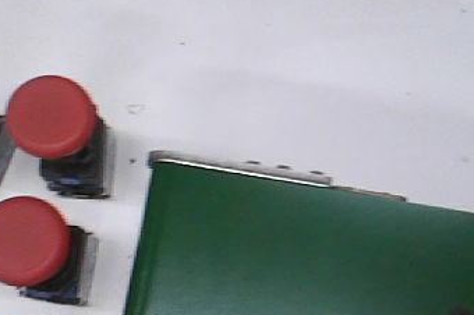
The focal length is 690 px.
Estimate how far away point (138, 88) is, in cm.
38.2
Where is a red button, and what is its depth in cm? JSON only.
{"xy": [23, 236], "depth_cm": 28.2}
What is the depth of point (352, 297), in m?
0.28
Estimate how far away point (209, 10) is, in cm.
39.6
